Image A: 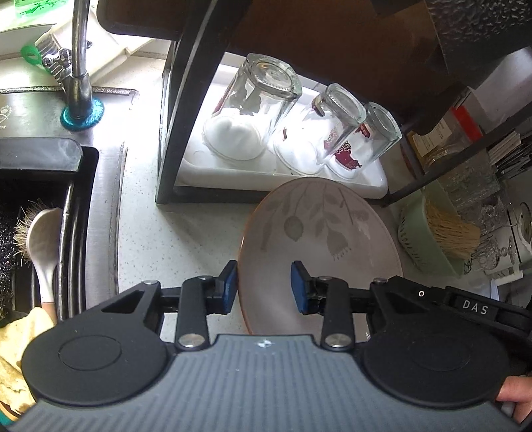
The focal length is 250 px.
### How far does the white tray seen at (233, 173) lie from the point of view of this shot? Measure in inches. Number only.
7.8

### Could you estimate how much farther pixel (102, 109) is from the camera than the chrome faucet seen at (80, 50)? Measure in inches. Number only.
2.7

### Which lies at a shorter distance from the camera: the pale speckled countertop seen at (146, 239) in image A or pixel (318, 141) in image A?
pale speckled countertop seen at (146, 239) in image A

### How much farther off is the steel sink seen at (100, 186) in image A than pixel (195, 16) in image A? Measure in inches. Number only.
1.9

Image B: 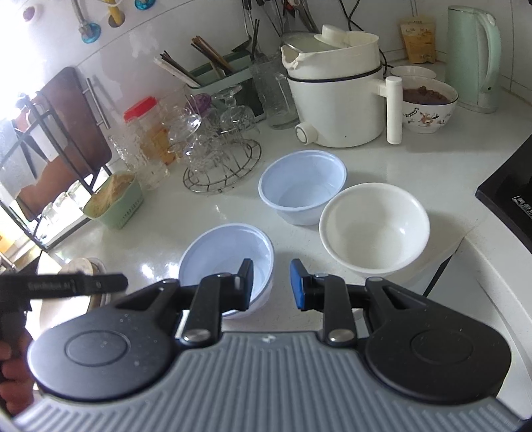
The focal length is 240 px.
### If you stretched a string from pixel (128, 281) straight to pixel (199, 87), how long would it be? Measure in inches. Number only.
16.3

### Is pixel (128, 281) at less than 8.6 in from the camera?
no

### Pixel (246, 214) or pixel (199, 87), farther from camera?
pixel (199, 87)

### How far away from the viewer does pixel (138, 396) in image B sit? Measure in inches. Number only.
1.3

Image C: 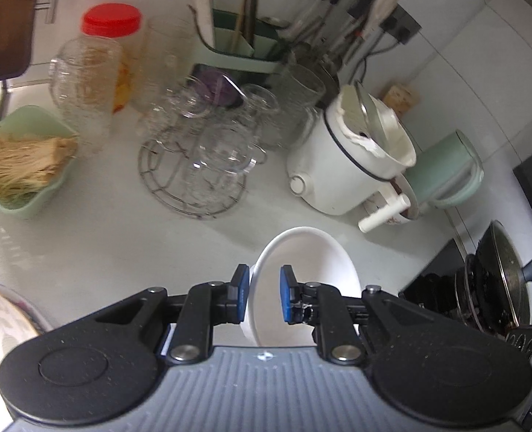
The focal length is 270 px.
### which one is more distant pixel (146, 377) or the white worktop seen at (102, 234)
white worktop seen at (102, 234)

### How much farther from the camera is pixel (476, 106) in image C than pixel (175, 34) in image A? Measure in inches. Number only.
21.2

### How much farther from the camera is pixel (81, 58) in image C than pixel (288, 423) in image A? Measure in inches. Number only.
7.8

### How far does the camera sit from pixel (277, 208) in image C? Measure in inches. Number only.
17.9

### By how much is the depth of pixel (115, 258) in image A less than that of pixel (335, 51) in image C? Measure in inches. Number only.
13.0

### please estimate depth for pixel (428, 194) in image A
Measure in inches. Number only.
11.9

